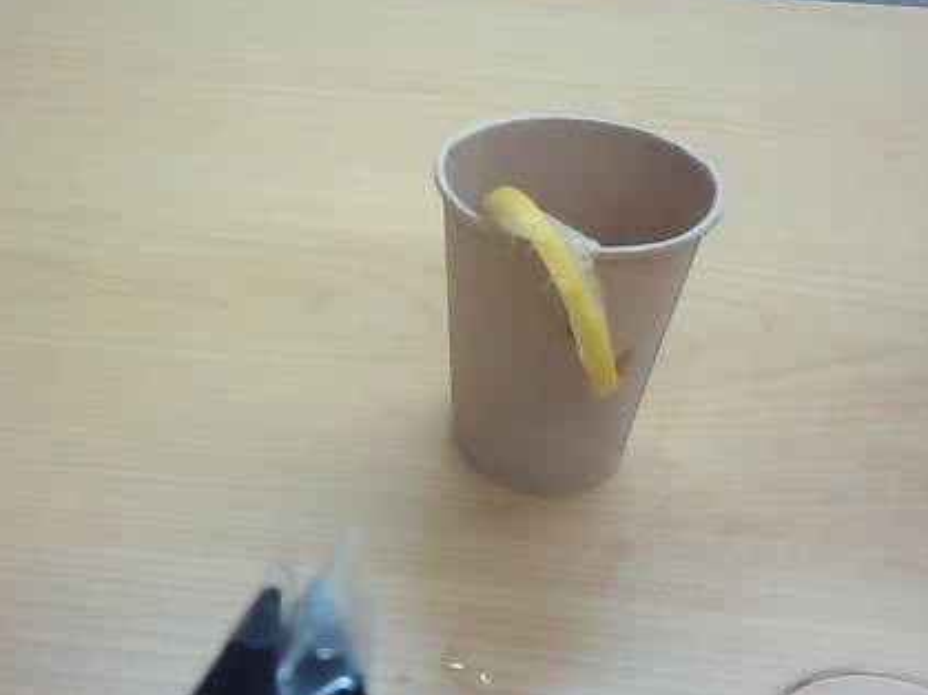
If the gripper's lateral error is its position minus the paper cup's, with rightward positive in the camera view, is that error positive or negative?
Negative
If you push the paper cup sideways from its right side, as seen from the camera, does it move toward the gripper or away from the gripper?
Toward the gripper
